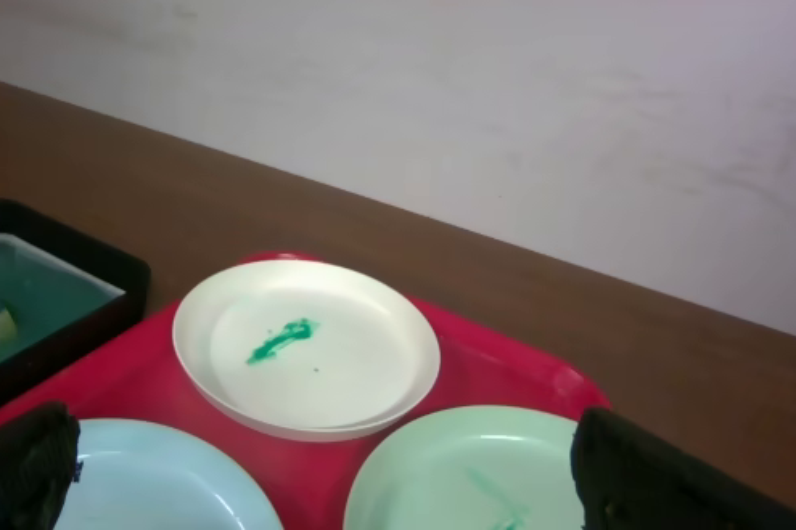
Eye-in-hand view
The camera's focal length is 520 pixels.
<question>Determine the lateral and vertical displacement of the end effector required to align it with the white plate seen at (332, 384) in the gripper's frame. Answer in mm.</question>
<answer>6 millimetres to the right; 167 millimetres down</answer>
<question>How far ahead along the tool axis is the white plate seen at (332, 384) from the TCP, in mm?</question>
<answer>roughly 211 millimetres</answer>
